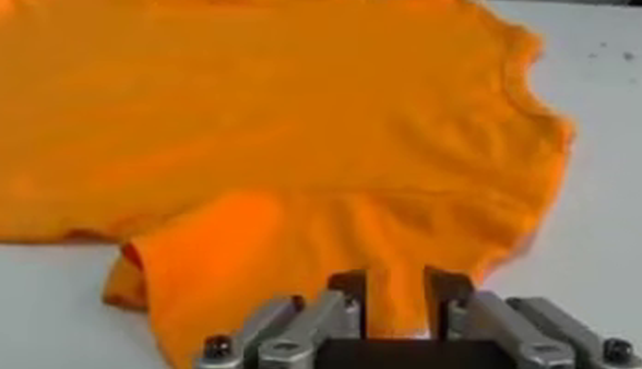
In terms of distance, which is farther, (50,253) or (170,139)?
(170,139)

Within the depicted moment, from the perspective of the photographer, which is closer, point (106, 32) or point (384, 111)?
point (384, 111)

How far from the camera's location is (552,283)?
26.7 centimetres

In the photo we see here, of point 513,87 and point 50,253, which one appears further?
point 513,87

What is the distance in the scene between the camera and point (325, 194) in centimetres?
31.7

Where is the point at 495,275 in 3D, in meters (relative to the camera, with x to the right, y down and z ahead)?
(0.079, 0.041, 0.274)

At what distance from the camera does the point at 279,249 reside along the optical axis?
28.2cm

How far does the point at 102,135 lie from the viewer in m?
0.386

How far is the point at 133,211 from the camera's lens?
319 mm

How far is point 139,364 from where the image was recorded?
0.240 meters

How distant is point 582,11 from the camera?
1.921 ft

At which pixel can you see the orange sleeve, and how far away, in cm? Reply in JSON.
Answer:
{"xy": [233, 111], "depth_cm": 41.2}

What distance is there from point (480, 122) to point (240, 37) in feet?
0.794

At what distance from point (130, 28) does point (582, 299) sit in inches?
17.72

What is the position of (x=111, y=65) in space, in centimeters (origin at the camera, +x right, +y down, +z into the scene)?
(-16.2, -9.3, 48.5)

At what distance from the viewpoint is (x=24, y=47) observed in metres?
0.522

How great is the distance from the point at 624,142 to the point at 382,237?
188 mm

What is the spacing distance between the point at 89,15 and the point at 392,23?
284 millimetres
